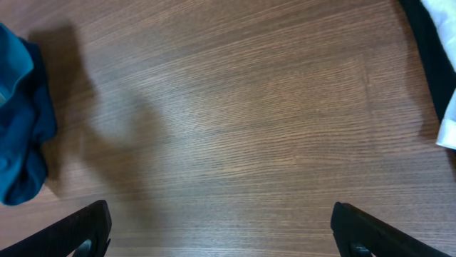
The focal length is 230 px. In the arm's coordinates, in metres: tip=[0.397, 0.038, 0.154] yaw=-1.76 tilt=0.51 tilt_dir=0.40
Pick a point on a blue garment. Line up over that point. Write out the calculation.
Blue garment: pixel (27, 117)
Where the gripper would land: (271, 158)
Error right in the picture ≈ -0.313 m
Error up in the picture ≈ 0.046 m
Picture right, in the arm's axes = (cos(yaw), sin(yaw)) = (cos(-1.76), sin(-1.76)) = (-0.188, -0.982)
Picture up, in the arm's axes = (-sin(yaw), cos(yaw)) = (0.982, -0.188)
Move = error right × picture right + error up × picture up = -0.313 × (-0.188, -0.982) + 0.046 × (0.982, -0.188) = (0.104, 0.299) m
Goal = tip + move = (0.397, 0.038) + (0.104, 0.299) = (0.501, 0.337) m
Length of the move = √(0.104² + 0.299²) = 0.317 m
Already lined up (within 0.02 m)? 0.317 ≥ 0.02, so no
